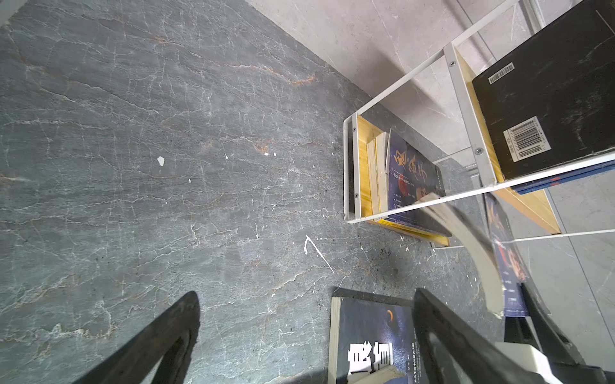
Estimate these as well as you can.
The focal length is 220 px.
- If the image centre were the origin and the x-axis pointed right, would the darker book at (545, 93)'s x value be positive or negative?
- Positive.
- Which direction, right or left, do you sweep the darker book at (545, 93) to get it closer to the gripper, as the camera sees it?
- Left.
